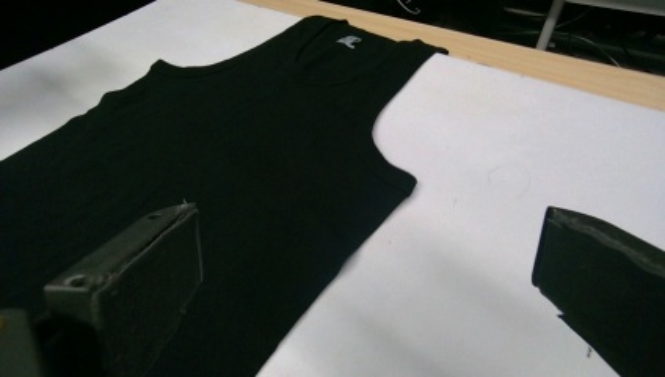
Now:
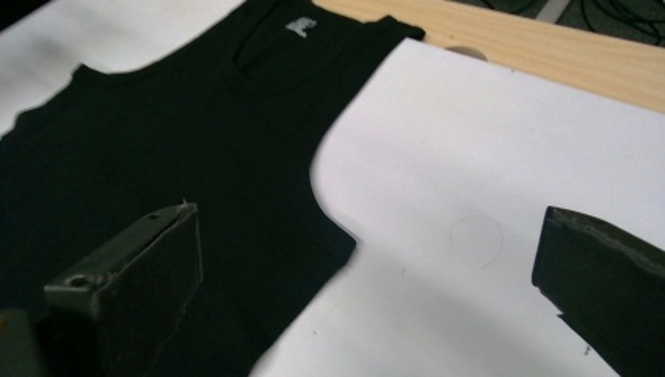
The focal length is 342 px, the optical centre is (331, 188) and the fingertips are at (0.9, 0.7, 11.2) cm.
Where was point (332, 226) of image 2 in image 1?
[396, 171]
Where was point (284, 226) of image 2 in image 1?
[356, 171]
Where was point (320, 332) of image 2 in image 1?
[394, 242]
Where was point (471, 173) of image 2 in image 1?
[500, 140]
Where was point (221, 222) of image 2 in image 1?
[301, 168]
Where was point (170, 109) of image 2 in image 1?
[244, 92]
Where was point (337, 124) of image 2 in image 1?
[389, 106]
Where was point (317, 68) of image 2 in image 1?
[367, 69]
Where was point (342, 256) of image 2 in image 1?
[406, 190]
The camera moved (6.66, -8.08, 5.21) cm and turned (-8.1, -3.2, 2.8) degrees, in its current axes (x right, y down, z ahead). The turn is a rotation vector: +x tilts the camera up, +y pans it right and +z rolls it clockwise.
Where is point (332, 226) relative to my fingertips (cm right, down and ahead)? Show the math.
Same point in image 1: (396, 171)
Lens distortion: small
Without the rotation = (396, 171) rotated by (8.1, 3.2, -2.8) degrees = (415, 118)
Disparity in y = 118 - 226 = -108 px
Pixels from centre = 118 - 188 = -70 px
Depth = (focal length * move down - pixels from centre * move ahead) / disparity = (342 * (-8.08) - (-70) * 5.21) / (-108) = (-2763.36 - (-364.7)) / (-108) = -2398.66 / (-108) = 22.2 cm
Right of the camera = (x - centre x) * depth / focal length = (332 - 331) * 22.2 / 342 = 0.1 cm
Down from the camera = (y - centre y) * depth / focal length = (226 - 188) * 22.2 / 342 = 2.5 cm
Offset = (right, down, depth) - fingertips = (0.1, 2.5, 22.2) - (0.9, 0.7, 11.2) = (-0.8, 1.8, 11.0) cm
Is that point where the fingertips would close? no
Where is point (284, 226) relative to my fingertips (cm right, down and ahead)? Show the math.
Same point in image 1: (356, 171)
Lens distortion: small
Without the rotation = (356, 171) rotated by (8.1, 3.2, -2.8) degrees = (374, 120)
Disparity in y = 120 - 226 = -106 px
Pixels from centre = 120 - 188 = -68 px
Depth = (focal length * move down - pixels from centre * move ahead) / disparity = (342 * (-8.08) - (-68) * 5.21) / (-106) = (-2763.36 - (-354.28)) / (-106) = -2409.08 / (-106) = 22.7 cm
Right of the camera = (x - centre x) * depth / focal length = (284 - 331) * 22.7 / 342 = -3.1 cm
Down from the camera = (y - centre y) * depth / focal length = (226 - 188) * 22.7 / 342 = 2.5 cm
Offset = (right, down, depth) - fingertips = (-3.1, 2.5, 22.7) - (0.9, 0.7, 11.2) = (-4.0, 1.8, 11.5) cm
Is that point where the fingertips would close? no
